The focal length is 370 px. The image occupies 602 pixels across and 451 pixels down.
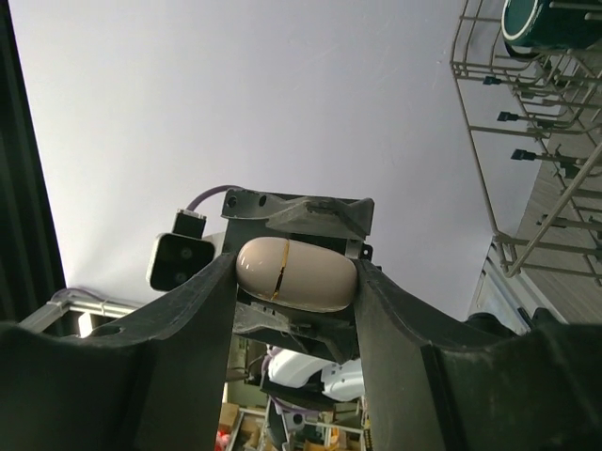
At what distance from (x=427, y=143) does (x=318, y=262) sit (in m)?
0.578

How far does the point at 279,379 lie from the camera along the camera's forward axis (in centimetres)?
51.1

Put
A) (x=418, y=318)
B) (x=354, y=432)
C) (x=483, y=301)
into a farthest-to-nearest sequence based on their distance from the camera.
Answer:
(x=354, y=432), (x=483, y=301), (x=418, y=318)

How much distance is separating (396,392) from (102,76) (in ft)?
2.550

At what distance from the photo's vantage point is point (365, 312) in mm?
112

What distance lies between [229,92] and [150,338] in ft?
2.130

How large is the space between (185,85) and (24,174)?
208.7 centimetres

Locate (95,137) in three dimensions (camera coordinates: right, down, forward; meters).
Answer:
(-0.411, -0.174, 0.725)

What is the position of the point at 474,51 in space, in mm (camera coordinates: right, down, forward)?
(271, -274, 574)

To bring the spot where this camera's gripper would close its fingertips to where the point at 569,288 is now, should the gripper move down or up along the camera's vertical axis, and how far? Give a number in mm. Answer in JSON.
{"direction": "down", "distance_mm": 62}

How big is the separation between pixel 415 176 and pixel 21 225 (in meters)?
2.613

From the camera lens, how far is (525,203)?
0.655 meters

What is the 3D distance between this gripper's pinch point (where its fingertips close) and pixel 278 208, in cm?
6.2

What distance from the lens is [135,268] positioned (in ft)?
2.755

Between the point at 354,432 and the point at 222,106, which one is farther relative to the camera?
the point at 354,432

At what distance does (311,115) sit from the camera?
0.653 m

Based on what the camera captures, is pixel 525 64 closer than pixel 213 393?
No

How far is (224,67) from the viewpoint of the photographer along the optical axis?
2.099 feet

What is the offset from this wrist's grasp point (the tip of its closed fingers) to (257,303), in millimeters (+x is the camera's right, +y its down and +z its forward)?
(-21, 23, 44)

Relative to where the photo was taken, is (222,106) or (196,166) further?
(196,166)

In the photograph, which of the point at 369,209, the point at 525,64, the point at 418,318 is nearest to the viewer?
the point at 418,318

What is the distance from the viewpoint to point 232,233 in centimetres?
25.0

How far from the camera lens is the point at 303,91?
25.18 inches

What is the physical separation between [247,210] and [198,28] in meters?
0.524

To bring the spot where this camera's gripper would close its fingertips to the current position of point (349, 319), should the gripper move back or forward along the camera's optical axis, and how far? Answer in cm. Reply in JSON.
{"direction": "forward", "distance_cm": 3.3}

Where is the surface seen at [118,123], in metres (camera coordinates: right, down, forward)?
(-0.357, -0.197, 0.707)

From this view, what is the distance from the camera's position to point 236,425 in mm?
3941
